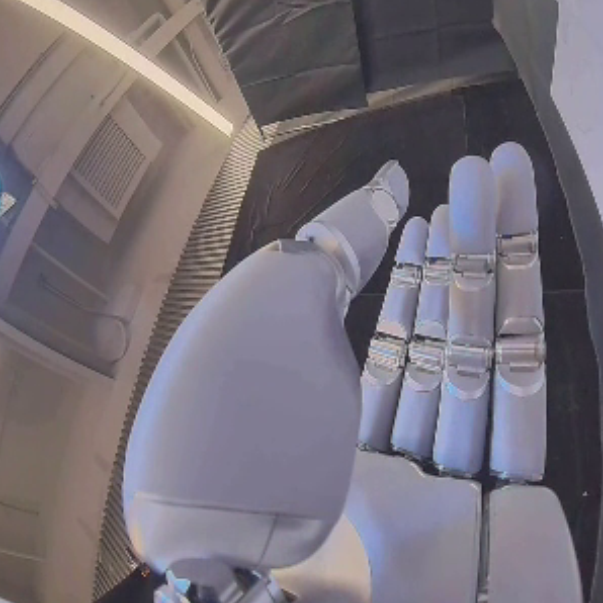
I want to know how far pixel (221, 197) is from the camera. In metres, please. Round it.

roughly 1.44 m

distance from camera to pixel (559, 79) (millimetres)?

roughly 185 mm

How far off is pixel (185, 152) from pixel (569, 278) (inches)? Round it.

roughly 92 in

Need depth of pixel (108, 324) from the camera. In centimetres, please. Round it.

roughly 139 cm

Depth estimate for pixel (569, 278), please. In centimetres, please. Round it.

roughly 51 cm

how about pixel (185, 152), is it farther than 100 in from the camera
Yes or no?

no

